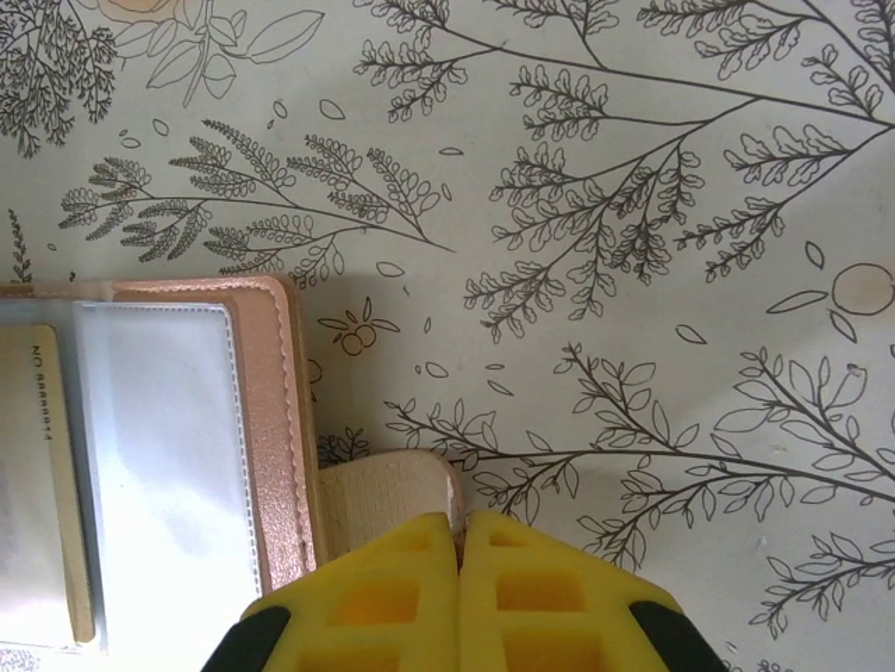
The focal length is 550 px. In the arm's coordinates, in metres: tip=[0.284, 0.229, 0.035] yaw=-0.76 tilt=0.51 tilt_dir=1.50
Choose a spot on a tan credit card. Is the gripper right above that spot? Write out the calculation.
Tan credit card: pixel (45, 587)
Going straight down, the gripper lands at: (493, 500)
Offset right in the image ≈ -0.113 m
Offset up in the image ≈ -0.030 m
Image right, in the arm's axes = (cos(yaw), sin(yaw)) = (cos(-0.76), sin(-0.76)) = (0.725, -0.689)
Image up, in the arm's axes = (-sin(yaw), cos(yaw)) = (0.689, 0.725)
Move = offset right × image right + offset up × image up = -0.113 × (0.725, -0.689) + (-0.030) × (0.689, 0.725) = (-0.103, 0.056) m
Goal = tip + move = (0.284, 0.229) + (-0.103, 0.056) = (0.181, 0.285) m
Length of the move = √((-0.103)² + 0.056²) = 0.117 m
Lined up (within 0.02 m)? 0.117 ≥ 0.02, so no
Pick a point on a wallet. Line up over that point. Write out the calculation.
Wallet: pixel (169, 497)
Going straight down, the gripper lands at: (493, 500)
Offset right in the image ≈ -0.068 m
Offset up in the image ≈ -0.001 m
Image right, in the arm's axes = (cos(yaw), sin(yaw)) = (cos(-0.76), sin(-0.76)) = (0.725, -0.689)
Image up, in the arm's axes = (-sin(yaw), cos(yaw)) = (0.689, 0.725)
Move = offset right × image right + offset up × image up = -0.068 × (0.725, -0.689) + (-0.001) × (0.689, 0.725) = (-0.050, 0.046) m
Goal = tip + move = (0.284, 0.229) + (-0.050, 0.046) = (0.234, 0.275) m
Length of the move = √((-0.050)² + 0.046²) = 0.068 m
Lined up to begin with (within 0.02 m)? 0.068 ≥ 0.02, so no
